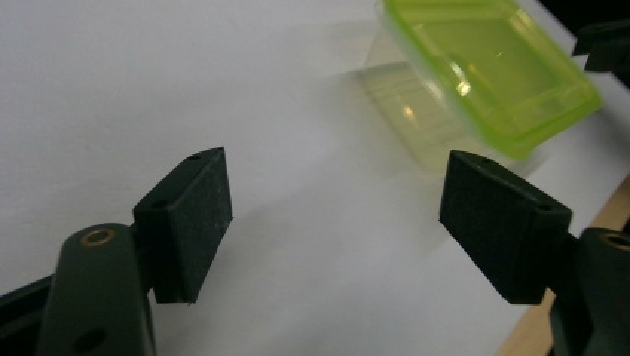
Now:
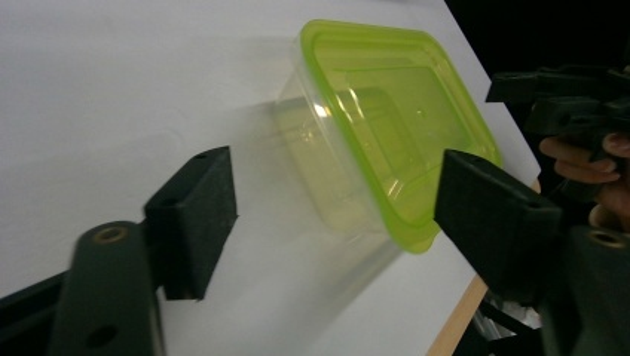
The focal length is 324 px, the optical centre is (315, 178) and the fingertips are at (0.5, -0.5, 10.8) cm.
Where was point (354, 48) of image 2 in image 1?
[429, 7]
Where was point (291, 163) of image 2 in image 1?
[383, 117]
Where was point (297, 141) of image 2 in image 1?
[386, 99]
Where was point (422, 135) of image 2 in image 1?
[507, 77]
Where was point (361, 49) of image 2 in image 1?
[436, 8]
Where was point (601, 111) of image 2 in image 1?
out of view
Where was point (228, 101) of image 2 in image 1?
[322, 70]
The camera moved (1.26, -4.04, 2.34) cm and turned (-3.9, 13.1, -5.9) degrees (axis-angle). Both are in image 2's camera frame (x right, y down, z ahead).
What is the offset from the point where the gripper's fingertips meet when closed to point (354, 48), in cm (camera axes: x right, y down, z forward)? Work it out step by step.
Match in image 1: (429, 7)
Lens distortion: small
Corrected for the turn = (429, 7) rotated by (3.9, -13.1, 5.9) degrees = (371, -2)
Shift in y = -2 − 48 = -50 px
Pixels from centre = -2 − 178 = -180 px
Depth = (focal length × move down − pixels from centre × move ahead) ÷ shift = (324 × (-4.04) − (-180) × 2.34) ÷ (-50) = (-1308.96 − (-421.2)) ÷ (-50) = -887.76 ÷ (-50) = 17.8 cm
Right of the camera = (x − centre x) × depth ÷ focal length = (354 − 315) × 17.8 ÷ 324 = 2.1 cm
Down from the camera = (y − centre y) × depth ÷ focal length = (48 − 178) × 17.8 ÷ 324 = -7.1 cm
From the fingertips = (right, down, depth) − fingertips = (2.1, -7.1, 17.8) − (0.5, -0.5, 10.8) = (1.6, -6.6, 7.0) cm
Would closing now pinch that exact spot? no
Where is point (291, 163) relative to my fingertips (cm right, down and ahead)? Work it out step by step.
Match in image 1: (383, 117)
Lens distortion: small
Corrected for the turn = (383, 117) rotated by (3.9, -13.1, 5.9) degrees = (315, 99)
Shift in y = 99 − 163 = -64 px
Pixels from centre = 99 − 178 = -79 px
Depth = (focal length × move down − pixels from centre × move ahead) ÷ shift = (324 × (-4.04) − (-79) × 2.34) ÷ (-64) = (-1308.96 − (-184.86)) ÷ (-64) = -1124.1 ÷ (-64) = 17.6 cm
Right of the camera = (x − centre x) × depth ÷ focal length = (291 − 315) × 17.6 ÷ 324 = -1.3 cm
Down from the camera = (y − centre y) × depth ÷ focal length = (163 − 178) × 17.6 ÷ 324 = -0.8 cm
From the fingertips = (right, down, depth) − fingertips = (-1.3, -0.8, 17.6) − (0.5, -0.5, 10.8) = (-1.8, -0.3, 6.8) cm
Would closing now pinch that exact spot? no
